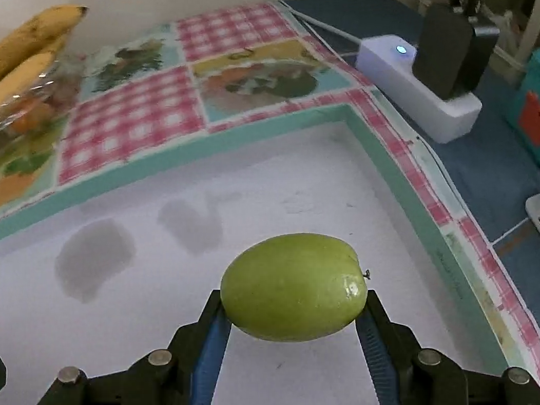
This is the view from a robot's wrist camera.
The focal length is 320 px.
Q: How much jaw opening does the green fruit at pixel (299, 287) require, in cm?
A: Approximately 4.8 cm.
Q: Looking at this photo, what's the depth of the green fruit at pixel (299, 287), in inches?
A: Somewhere near 3.7 in.
